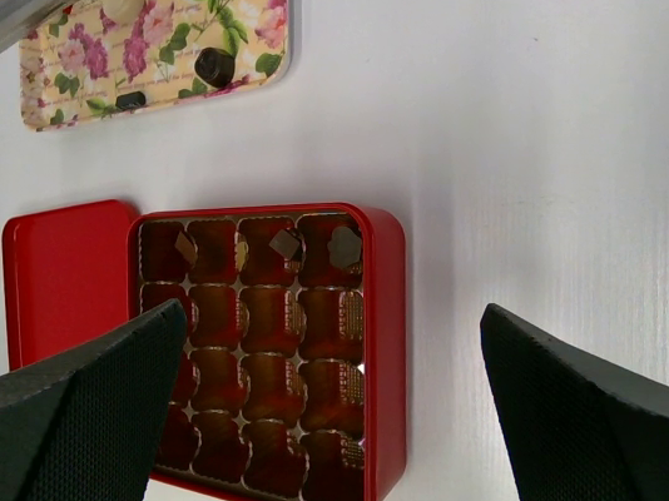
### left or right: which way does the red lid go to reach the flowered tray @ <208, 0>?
right

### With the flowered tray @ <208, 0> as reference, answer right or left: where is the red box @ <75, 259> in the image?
left

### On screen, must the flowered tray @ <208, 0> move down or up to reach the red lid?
down

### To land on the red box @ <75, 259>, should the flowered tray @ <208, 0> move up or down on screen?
down

